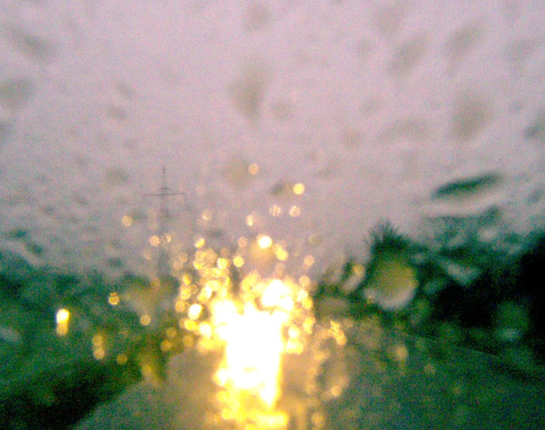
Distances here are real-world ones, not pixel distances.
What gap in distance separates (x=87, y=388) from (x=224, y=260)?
5018cm

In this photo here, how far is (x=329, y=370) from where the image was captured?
983cm

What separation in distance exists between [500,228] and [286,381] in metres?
26.1

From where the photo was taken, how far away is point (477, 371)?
9.57 metres

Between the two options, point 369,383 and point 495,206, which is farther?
point 495,206

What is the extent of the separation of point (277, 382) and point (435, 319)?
66.6 ft

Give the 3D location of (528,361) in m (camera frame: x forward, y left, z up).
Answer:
(10.83, -5.93, -3.43)

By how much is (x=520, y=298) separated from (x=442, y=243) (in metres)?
14.0

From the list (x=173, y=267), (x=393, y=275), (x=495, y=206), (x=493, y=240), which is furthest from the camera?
(x=173, y=267)

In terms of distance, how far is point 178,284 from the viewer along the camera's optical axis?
57.3m

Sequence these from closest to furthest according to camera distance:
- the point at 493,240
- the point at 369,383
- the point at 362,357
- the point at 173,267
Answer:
1. the point at 369,383
2. the point at 362,357
3. the point at 493,240
4. the point at 173,267

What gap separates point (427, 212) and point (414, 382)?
2527cm

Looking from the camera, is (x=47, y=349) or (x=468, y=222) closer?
(x=468, y=222)

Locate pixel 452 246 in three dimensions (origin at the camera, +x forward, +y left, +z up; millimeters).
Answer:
(32053, -11836, -2289)

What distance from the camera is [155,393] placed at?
8.01 metres

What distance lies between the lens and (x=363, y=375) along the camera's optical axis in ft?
30.9

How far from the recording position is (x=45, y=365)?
30.6 metres

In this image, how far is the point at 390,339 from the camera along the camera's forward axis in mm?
16614

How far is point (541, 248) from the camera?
63.6ft

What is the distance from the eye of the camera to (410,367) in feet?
33.4

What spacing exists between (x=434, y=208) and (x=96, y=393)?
27.6 meters

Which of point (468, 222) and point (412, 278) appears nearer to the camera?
point (468, 222)

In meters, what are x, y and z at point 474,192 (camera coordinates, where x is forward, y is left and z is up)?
(31.71, -12.86, 1.16)
